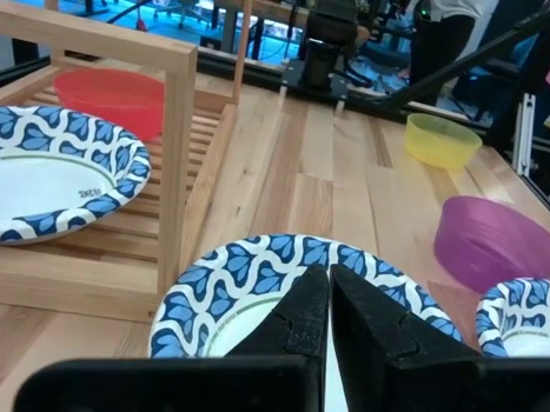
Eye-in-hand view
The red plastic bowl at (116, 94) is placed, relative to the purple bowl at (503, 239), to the left in this shot.
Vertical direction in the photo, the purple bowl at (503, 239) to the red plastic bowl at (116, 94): up.
